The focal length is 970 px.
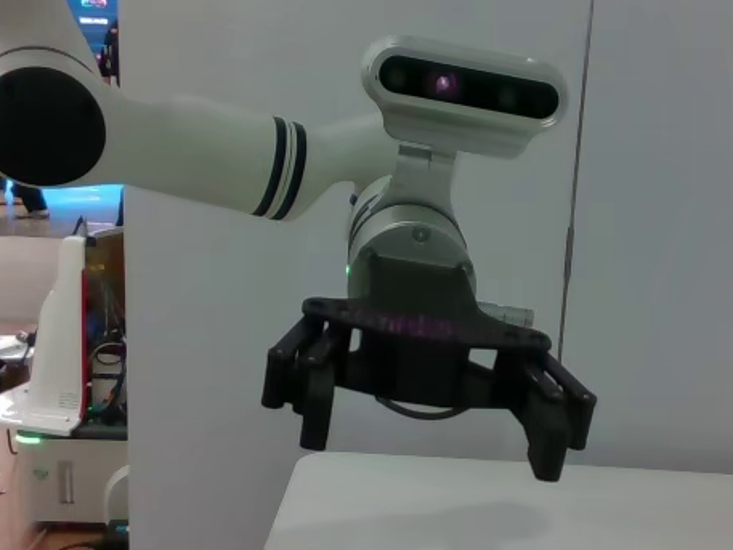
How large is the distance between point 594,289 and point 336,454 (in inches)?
10.69

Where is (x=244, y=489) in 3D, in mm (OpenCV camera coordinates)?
(-114, 202, 921)

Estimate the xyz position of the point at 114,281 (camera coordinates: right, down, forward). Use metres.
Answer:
(-0.664, 0.017, 2.620)

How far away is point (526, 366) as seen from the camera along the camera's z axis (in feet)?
1.430

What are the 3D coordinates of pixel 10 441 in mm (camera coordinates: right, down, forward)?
(-1055, 497, 2972)

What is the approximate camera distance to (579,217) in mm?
845

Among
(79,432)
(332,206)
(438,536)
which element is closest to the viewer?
(438,536)

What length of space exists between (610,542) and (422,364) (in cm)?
35.7

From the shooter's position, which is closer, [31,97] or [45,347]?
[31,97]

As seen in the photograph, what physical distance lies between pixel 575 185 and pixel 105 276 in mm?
1936

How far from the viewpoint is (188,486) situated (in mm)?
927

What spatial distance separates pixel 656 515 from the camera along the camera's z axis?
0.762 metres

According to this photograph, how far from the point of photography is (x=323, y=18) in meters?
0.829

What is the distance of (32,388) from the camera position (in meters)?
2.461

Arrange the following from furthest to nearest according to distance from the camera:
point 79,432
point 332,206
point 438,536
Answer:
point 79,432, point 332,206, point 438,536

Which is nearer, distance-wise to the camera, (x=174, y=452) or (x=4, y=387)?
(x=174, y=452)

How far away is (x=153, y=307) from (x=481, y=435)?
12.72 inches

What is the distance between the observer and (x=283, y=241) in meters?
0.870

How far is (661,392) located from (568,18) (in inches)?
13.51

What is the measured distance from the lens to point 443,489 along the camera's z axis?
0.786m

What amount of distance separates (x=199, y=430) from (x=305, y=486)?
6.87 inches

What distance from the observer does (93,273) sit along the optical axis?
2.519 metres
